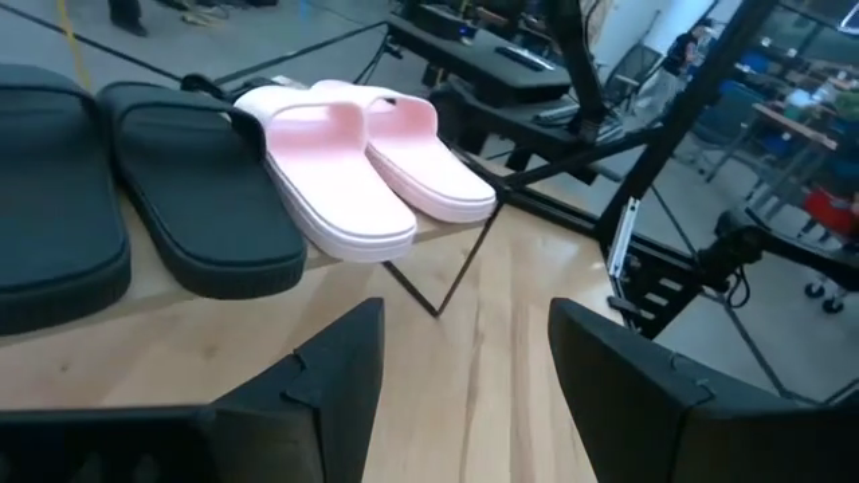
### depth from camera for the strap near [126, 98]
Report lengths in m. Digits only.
0.284

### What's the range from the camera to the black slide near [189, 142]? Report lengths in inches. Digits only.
11.7

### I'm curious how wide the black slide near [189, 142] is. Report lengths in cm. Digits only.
9.1

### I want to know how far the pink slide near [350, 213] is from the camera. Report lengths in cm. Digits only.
30.7

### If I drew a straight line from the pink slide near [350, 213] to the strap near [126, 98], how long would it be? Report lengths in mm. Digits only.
165

